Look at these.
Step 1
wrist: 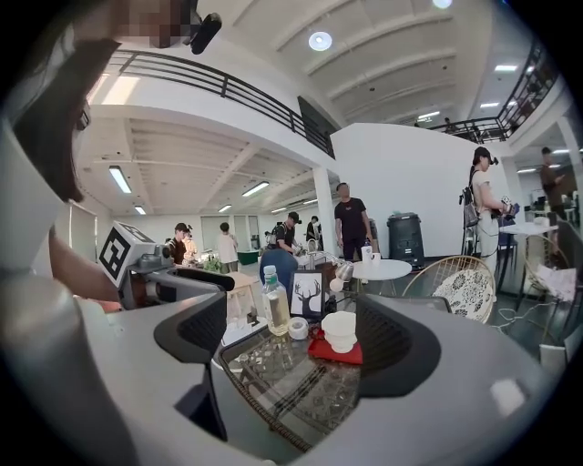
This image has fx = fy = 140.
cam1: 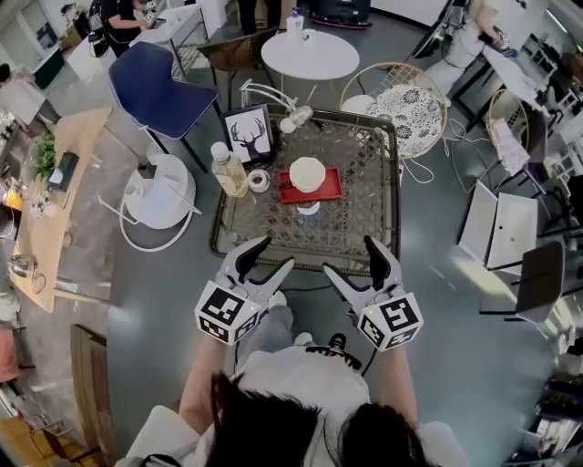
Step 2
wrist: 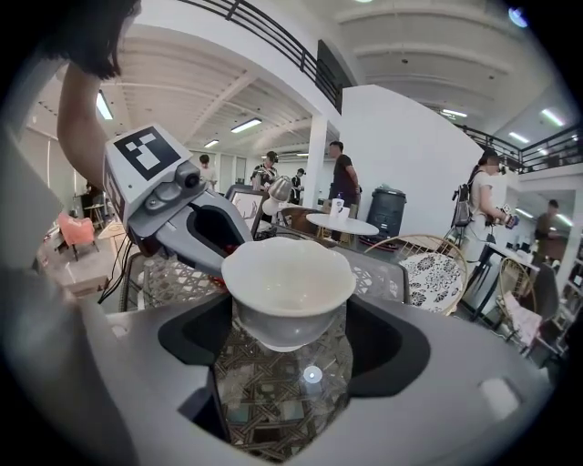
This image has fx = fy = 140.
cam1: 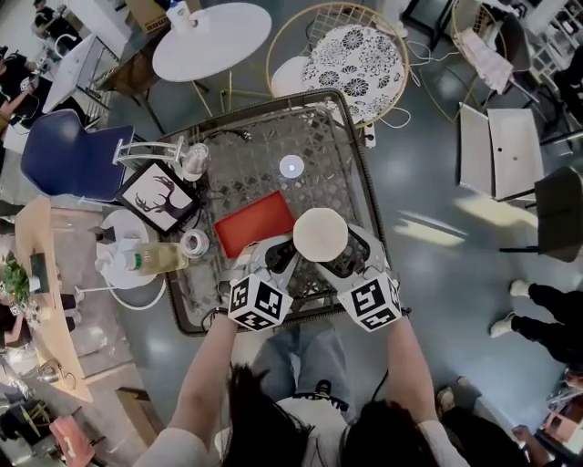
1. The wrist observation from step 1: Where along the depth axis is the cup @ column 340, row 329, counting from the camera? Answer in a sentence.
From where the picture was taken, the cup @ column 340, row 329 is about 0.29 m away.
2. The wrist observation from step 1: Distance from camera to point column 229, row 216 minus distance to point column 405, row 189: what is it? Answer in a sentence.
The depth offset of point column 229, row 216 relative to point column 405, row 189 is 3.49 m.
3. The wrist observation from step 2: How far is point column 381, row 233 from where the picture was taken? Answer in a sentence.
Point column 381, row 233 appears at a camera distance of 2.08 m.
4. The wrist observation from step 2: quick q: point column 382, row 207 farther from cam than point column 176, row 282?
yes
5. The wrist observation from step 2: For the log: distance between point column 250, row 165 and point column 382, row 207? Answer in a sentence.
The actual distance between point column 250, row 165 and point column 382, row 207 is close to 5.04 m.
